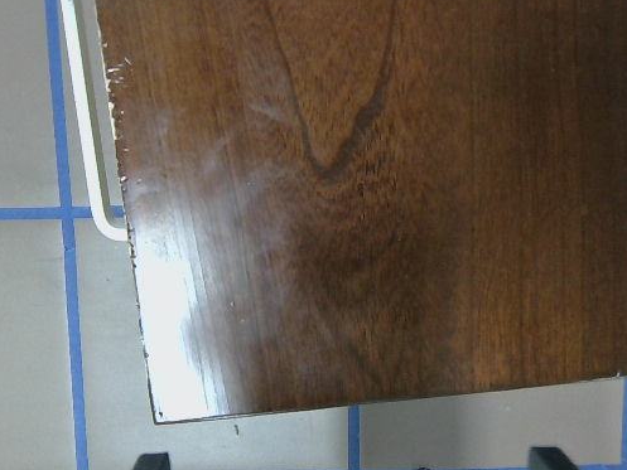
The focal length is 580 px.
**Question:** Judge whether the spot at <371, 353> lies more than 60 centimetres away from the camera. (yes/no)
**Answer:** No.

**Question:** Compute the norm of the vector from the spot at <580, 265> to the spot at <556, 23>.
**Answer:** Roughly 11.5 centimetres.

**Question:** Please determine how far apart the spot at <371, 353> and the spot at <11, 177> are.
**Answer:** Roughly 36.3 centimetres.

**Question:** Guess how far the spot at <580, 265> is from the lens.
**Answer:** Roughly 28.8 centimetres.

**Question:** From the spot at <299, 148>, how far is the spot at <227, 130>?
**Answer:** Roughly 3.5 centimetres.

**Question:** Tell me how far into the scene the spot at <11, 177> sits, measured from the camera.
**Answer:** Roughly 48.9 centimetres.

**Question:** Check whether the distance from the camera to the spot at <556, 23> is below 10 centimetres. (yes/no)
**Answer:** No.

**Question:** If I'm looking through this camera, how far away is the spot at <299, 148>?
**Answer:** Roughly 28.0 centimetres.

